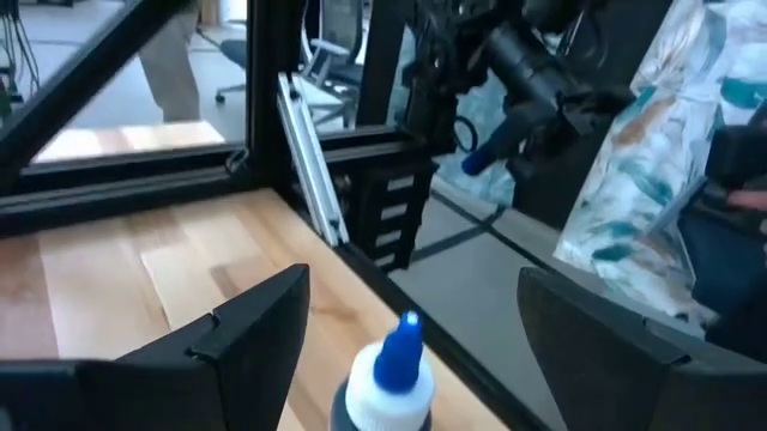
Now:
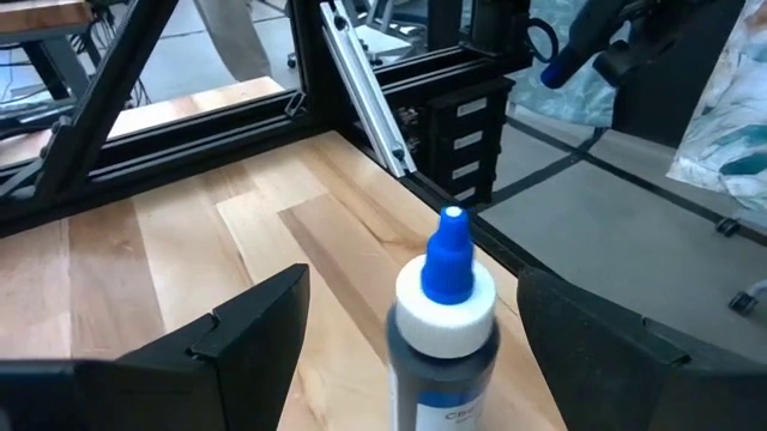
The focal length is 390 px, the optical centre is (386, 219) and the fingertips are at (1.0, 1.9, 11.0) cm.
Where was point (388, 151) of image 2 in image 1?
[325, 219]
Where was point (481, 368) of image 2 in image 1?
out of view
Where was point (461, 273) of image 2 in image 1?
[410, 370]
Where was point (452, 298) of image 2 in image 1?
[398, 390]
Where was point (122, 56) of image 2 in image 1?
[69, 89]
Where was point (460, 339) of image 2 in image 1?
[402, 426]
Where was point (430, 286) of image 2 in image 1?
[382, 378]
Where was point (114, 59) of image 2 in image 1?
[58, 90]
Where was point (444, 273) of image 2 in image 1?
[395, 369]
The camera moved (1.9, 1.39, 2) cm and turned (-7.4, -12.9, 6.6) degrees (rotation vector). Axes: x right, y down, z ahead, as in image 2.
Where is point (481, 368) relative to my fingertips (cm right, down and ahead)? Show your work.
Match in image 1: out of view, so can't triangulate
Estimated depth ≈ 10.6 cm
Right of the camera = (x - centre x) × depth / focal length = (481 - 386) × 10.6 / 390 = 2.6 cm
Down from the camera = (y - centre y) × depth / focal length = (368 - 219) × 10.6 / 390 = 4.0 cm
Offset = (right, down, depth) - fingertips = (2.6, 4.0, 10.6) - (1.0, 1.9, 11.0) = (1.6, 2.1, -0.4) cm
Would the fingertips close on that exact spot? no
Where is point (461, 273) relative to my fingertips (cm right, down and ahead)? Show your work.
Match in image 1: (410, 370)
Lens distortion: small
With the camera's turn undone = (410, 370) rotated by (7.4, 12.9, -6.6) degrees = (513, 311)
Disparity in x = 513 - 461 = 52 px
Pixels from centre = 513 - 386 = 127 px
Depth = (focal length × move right - pixels from centre × move ahead) / disparity = (390 × 1.9 - 127 × 2) / 52 = (741 - 254) / 52 = 487 / 52 = 9.4 cm
Right of the camera = (x - centre x) × depth / focal length = (461 - 386) × 9.4 / 390 = 1.8 cm
Down from the camera = (y - centre y) × depth / focal length = (273 - 219) × 9.4 / 390 = 1.3 cm
Offset = (right, down, depth) - fingertips = (1.8, 1.3, 9.4) - (1.0, 1.9, 11.0) = (0.8, -0.6, -1.6) cm
Would the fingertips close on that exact spot? maybe
